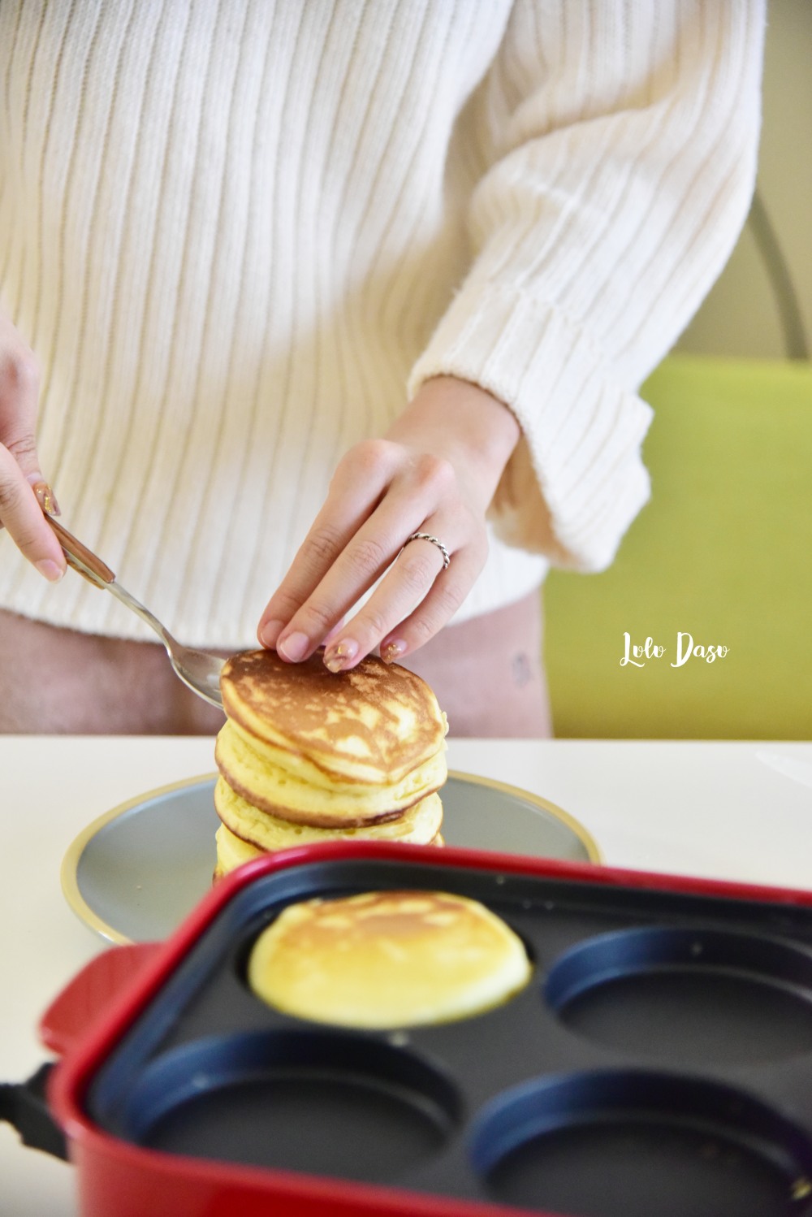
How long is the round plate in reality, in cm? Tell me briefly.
24.4 centimeters end to end.
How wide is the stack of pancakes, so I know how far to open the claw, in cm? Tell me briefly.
9.5 centimeters wide.
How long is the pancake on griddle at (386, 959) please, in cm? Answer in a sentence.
It comes to about 8.3 centimeters.
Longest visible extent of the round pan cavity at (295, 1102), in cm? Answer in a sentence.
That's around 9.3 centimeters.
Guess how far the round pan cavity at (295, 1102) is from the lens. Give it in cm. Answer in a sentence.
It's 48.2 centimeters away.
